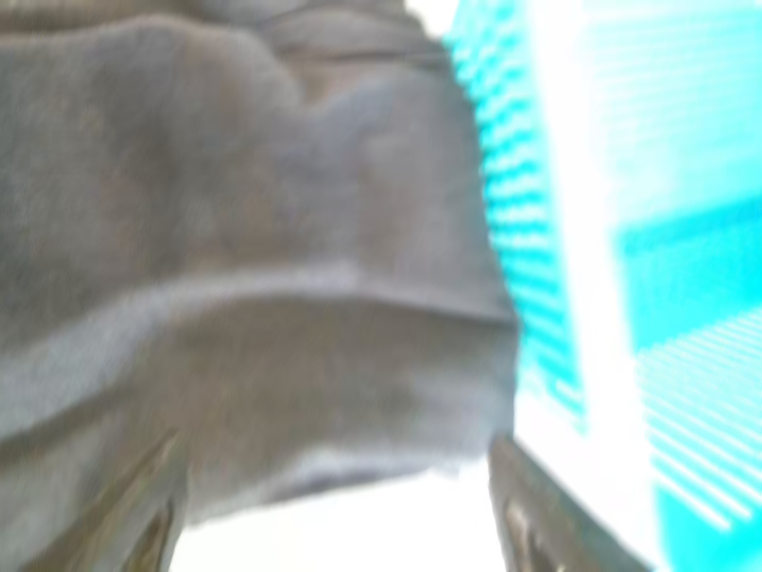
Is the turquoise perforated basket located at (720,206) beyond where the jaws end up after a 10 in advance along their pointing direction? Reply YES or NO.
NO
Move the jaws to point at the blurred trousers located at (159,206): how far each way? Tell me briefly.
Slide 3 in left and 2 in up.
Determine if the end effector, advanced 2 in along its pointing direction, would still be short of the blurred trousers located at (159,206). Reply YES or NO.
YES
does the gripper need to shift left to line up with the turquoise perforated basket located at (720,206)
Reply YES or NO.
NO
